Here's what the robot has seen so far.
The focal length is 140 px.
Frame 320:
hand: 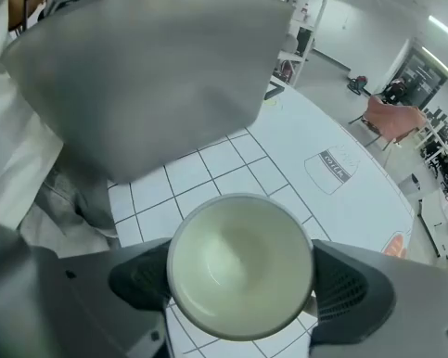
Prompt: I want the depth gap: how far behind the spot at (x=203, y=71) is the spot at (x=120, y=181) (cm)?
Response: Approx. 6.6 cm.

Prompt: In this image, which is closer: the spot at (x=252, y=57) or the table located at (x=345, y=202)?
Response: The spot at (x=252, y=57).

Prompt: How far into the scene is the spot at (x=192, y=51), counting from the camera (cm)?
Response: Approx. 11.7 cm.

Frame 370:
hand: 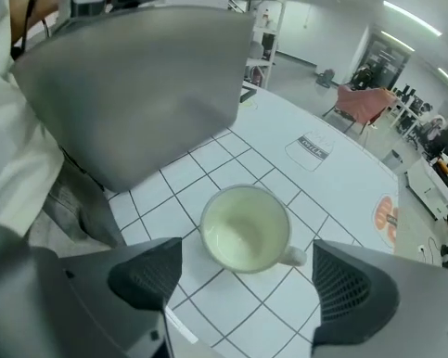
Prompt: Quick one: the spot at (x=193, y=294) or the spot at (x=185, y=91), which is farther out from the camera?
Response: The spot at (x=185, y=91).

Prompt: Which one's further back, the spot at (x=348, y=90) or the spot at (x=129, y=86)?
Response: The spot at (x=348, y=90).

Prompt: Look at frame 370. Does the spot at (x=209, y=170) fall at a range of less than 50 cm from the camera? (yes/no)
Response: Yes.

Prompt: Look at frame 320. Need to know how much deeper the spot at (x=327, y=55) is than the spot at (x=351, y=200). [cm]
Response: Approx. 274.0 cm.

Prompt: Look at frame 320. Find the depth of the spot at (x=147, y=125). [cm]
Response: Approx. 16.6 cm.

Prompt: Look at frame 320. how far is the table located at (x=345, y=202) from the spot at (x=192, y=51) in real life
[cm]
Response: Approx. 35.2 cm.

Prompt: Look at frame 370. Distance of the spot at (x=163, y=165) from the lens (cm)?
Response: Approx. 26.1 cm.

